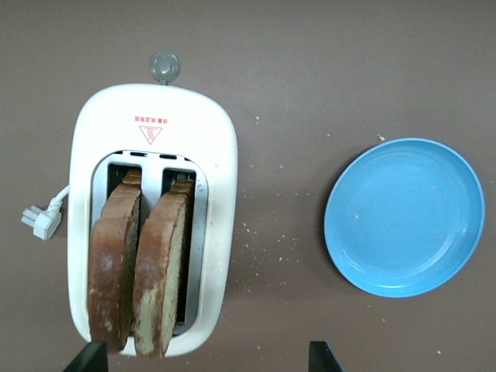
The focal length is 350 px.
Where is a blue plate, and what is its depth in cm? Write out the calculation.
Pixel: (403, 223)
Edge pixels: (324, 217), (483, 217)
Span in the image = 483 - 324 = 159 px
True span ≈ 19.7 cm
Distance from the camera = focal length · true span / span in the image = 350 · 19.7 / 159 = 43.4 cm
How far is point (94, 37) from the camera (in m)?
0.385
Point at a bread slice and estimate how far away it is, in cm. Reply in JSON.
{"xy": [161, 258], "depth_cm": 20.1}
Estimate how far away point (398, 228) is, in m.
0.438
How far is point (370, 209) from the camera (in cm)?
43.1
